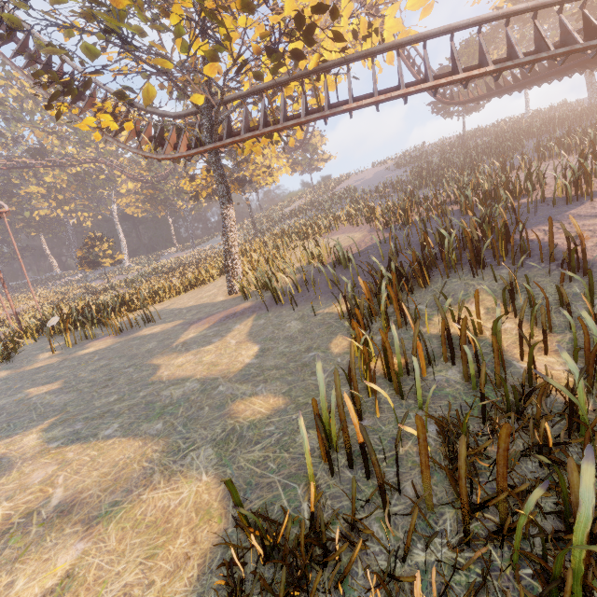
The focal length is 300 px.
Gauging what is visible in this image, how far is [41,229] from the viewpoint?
77.0 meters

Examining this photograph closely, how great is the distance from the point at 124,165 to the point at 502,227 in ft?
198

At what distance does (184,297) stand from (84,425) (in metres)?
13.6

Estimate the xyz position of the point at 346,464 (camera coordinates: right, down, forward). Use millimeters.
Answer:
(538, 1855, 3344)

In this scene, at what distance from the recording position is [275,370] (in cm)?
605

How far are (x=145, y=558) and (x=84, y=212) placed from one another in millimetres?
78330

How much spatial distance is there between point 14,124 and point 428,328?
80.7 m

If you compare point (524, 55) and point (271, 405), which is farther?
point (524, 55)

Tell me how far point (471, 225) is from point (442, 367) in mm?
3936

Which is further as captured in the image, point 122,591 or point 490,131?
point 490,131

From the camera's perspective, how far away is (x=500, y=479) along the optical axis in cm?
229

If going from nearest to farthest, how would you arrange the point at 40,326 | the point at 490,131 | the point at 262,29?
the point at 262,29 < the point at 40,326 < the point at 490,131

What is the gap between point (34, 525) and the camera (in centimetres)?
331

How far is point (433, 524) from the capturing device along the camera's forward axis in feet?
8.28

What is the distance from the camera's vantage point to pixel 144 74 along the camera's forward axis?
37.5 ft

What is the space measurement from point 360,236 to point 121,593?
15.4m

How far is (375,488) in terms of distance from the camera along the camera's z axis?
2971 millimetres

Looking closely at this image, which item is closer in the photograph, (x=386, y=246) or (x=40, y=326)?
(x=386, y=246)

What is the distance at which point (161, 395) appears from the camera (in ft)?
19.4

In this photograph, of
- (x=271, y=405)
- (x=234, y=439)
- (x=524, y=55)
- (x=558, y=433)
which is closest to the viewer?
(x=558, y=433)

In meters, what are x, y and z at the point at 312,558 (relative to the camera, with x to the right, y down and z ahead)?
(0.11, 2.04, 2.34)

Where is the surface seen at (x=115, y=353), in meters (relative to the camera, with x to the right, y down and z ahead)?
(-6.07, 1.81, 9.88)

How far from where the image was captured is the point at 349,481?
3.11 m
